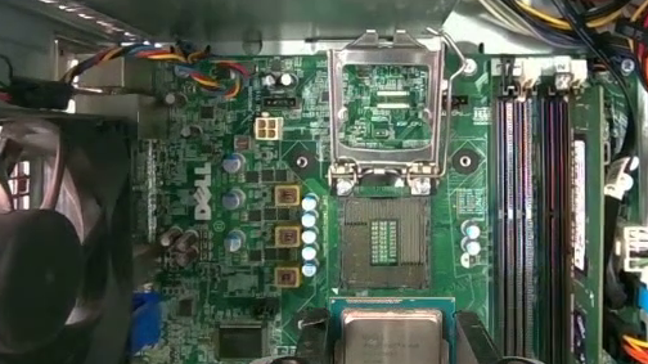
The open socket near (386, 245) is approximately 4.2 cm in width.
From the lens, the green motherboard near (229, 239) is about 22.7 cm away.
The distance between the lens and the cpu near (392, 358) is 14.9 cm.
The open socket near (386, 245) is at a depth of 23.3 cm.
